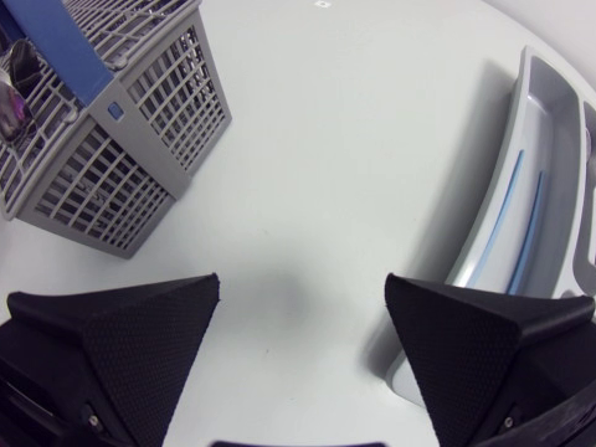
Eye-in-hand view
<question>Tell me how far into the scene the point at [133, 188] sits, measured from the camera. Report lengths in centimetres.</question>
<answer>15cm.</answer>
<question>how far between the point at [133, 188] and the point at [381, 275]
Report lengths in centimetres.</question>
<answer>17cm.</answer>
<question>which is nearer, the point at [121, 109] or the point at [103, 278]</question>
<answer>The point at [121, 109].</answer>
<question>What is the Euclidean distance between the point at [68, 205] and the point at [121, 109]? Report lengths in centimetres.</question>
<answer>6cm.</answer>
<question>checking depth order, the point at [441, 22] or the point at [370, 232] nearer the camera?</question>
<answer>The point at [370, 232].</answer>
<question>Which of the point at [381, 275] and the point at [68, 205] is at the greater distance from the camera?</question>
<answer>The point at [381, 275].</answer>
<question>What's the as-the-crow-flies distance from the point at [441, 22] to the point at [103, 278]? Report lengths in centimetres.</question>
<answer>47cm.</answer>
